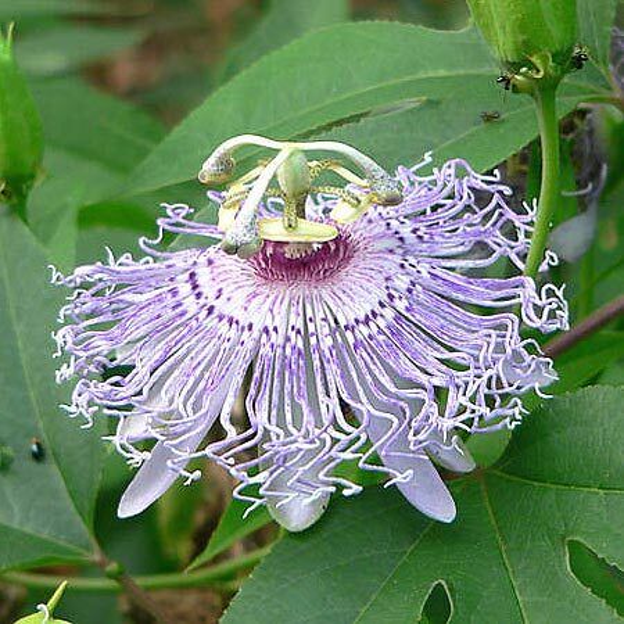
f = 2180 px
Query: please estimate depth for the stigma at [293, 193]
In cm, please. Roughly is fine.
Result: 29cm
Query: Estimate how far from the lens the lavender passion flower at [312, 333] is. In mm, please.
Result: 292mm
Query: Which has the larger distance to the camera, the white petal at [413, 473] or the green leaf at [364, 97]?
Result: the green leaf
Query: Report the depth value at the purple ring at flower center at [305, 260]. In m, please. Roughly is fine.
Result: 0.30m
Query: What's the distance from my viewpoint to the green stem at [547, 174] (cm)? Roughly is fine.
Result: 30cm
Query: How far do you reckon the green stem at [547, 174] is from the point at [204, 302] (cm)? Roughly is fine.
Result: 5cm
